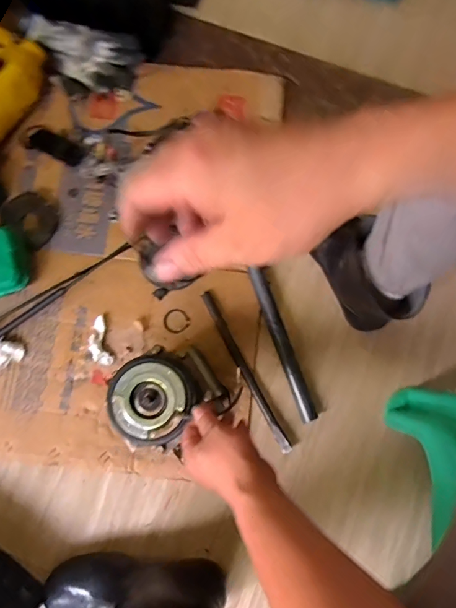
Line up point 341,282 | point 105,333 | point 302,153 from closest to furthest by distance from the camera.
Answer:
1. point 302,153
2. point 341,282
3. point 105,333

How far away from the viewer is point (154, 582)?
0.586m

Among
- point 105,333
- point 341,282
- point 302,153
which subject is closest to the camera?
point 302,153

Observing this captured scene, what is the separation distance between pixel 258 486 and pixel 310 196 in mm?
278

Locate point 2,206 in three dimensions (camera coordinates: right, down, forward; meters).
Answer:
(-0.365, -0.158, 0.727)

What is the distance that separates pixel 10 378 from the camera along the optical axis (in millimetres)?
696

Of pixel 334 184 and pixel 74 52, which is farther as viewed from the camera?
pixel 74 52

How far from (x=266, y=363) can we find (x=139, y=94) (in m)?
0.513

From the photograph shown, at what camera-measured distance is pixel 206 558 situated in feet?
2.141

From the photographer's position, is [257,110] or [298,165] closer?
[298,165]

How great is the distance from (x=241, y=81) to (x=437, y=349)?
21.85 inches

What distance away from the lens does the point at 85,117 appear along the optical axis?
79.2 cm

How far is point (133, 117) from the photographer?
780 millimetres

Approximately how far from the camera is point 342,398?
71.8 cm

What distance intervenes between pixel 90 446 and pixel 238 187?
582mm

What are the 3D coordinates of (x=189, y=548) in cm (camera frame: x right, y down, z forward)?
(-5.7, 36.3, 66.6)

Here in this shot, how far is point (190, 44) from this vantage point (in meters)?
0.809

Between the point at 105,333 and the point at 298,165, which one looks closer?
the point at 298,165

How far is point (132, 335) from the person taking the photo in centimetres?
71.3

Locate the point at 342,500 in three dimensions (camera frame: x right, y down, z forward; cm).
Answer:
(17.2, 29.5, 67.5)

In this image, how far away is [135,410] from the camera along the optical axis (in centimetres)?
52.2

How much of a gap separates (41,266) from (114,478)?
13.88 inches

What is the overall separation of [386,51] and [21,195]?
2.426 feet
